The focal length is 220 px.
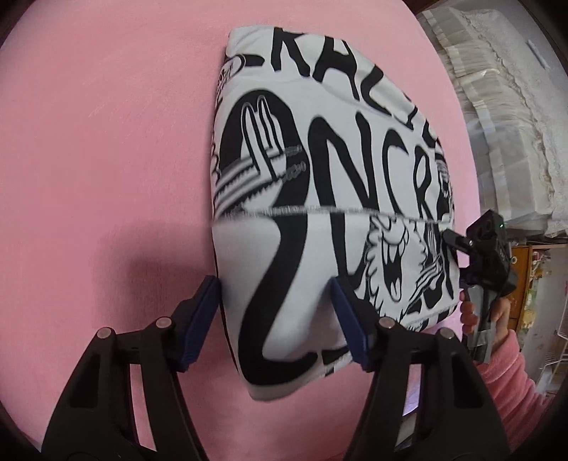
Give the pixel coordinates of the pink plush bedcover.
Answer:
(99, 149)

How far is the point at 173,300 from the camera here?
0.504 feet

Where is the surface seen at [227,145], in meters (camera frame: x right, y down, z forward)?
(-0.036, -0.057, 0.141)

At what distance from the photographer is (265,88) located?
0.15 m

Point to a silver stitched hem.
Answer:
[319, 210]

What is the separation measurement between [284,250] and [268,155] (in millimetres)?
65

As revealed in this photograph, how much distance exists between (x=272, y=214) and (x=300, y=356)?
0.284 ft

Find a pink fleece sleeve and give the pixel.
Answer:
[511, 386]

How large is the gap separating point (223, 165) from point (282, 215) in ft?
0.18

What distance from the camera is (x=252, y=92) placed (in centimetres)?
14.6

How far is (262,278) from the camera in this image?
0.12 meters

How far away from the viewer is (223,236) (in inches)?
5.23

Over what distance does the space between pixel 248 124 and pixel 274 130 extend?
1.9 centimetres

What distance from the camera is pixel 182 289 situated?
15.8 cm

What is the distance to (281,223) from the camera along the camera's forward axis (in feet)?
0.41

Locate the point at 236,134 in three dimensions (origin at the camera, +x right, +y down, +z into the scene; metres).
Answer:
(-0.030, -0.065, 0.141)

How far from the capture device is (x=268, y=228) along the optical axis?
125mm
